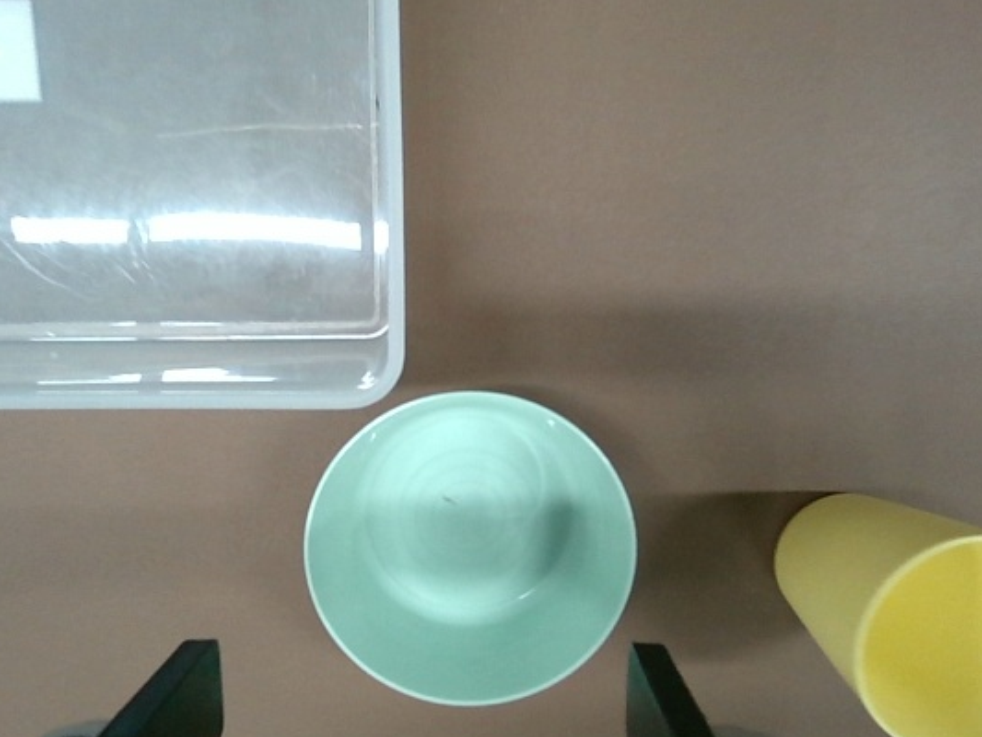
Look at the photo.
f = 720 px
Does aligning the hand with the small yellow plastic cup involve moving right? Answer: Yes.
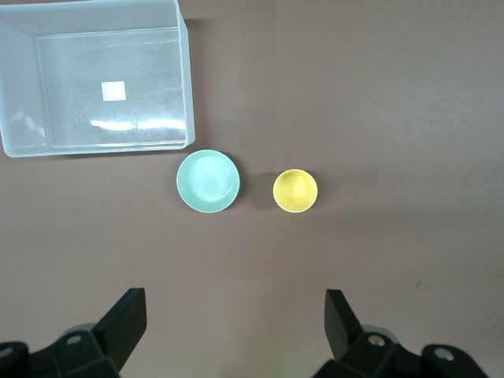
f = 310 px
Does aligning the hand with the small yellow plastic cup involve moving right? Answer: Yes.
